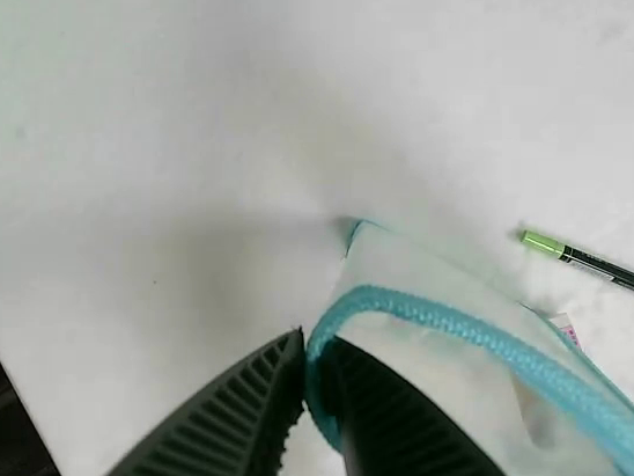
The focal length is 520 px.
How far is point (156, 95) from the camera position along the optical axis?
31.9 cm

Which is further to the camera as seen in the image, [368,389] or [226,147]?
[226,147]

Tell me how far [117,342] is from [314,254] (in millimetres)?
121

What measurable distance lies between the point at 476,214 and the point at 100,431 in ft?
0.809

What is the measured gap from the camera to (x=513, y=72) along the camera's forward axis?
33.2 cm

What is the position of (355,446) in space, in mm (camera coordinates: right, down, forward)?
(7, 38, 96)

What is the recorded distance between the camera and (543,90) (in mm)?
329

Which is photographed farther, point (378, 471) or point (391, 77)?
point (391, 77)

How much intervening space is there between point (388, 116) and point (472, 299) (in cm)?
12.1

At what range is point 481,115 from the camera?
32.3cm

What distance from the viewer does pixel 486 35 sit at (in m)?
0.335

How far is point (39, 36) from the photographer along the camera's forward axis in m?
0.324

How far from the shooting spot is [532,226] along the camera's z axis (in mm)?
309

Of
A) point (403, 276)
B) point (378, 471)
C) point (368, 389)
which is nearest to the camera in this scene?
point (378, 471)

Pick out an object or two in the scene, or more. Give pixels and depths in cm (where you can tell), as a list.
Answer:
- green pen (613, 271): 30.3 cm
- translucent pouch (451, 322)

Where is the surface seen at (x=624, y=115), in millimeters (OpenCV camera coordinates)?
(195, -78, 327)

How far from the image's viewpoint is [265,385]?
0.369 feet

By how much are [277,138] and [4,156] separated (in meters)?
0.159
